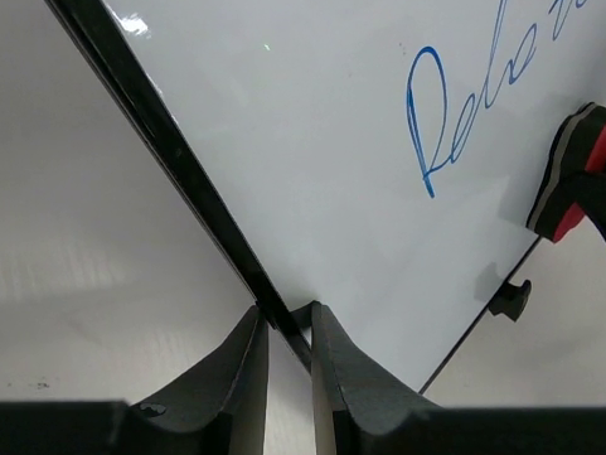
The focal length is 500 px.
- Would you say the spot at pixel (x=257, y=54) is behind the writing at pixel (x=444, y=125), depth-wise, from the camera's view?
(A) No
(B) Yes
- (A) No
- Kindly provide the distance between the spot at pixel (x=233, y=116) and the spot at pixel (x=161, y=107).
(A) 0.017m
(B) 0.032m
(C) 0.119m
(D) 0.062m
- (A) 0.017m
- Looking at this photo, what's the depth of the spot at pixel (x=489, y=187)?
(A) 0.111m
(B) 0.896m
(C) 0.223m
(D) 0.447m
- (C) 0.223m
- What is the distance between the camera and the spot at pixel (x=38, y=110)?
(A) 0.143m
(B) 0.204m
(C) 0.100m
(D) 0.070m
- (B) 0.204m
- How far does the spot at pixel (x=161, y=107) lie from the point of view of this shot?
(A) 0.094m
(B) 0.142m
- (A) 0.094m
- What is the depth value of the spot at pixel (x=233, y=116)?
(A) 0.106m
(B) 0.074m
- (A) 0.106m
